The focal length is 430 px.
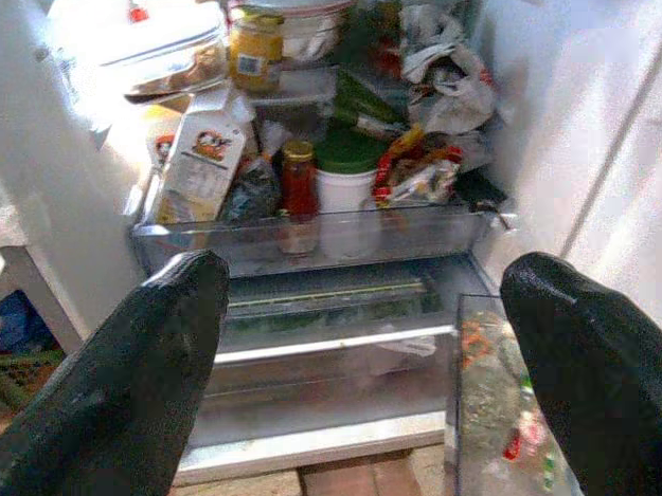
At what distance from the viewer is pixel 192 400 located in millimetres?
81

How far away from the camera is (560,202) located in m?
0.445

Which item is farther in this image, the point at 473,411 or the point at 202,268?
the point at 473,411

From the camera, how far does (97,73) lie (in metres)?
0.446

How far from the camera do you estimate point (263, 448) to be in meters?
0.695

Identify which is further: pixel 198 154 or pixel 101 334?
pixel 198 154

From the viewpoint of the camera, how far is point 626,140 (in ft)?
1.171

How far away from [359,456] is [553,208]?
0.523 metres

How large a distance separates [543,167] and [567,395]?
44.6cm

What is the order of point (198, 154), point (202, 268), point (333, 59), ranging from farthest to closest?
point (333, 59), point (198, 154), point (202, 268)

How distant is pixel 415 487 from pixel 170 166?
66.2cm

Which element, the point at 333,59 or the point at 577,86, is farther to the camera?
the point at 333,59

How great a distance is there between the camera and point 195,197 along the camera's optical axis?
1.682ft

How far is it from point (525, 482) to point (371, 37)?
0.539 metres

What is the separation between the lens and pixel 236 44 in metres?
0.498

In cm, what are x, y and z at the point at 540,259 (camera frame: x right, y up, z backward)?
(4.4, -0.2, -9.0)

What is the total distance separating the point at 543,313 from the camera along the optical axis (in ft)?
0.274

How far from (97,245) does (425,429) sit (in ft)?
1.874

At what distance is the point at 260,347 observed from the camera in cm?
54.1

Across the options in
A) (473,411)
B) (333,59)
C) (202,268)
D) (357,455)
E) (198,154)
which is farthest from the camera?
(357,455)

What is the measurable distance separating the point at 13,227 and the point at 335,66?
1.333 feet

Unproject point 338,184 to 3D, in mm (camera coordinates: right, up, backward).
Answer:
(9, 80, -541)

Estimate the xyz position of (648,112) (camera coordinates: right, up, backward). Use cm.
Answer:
(24.7, 10.6, -33.2)
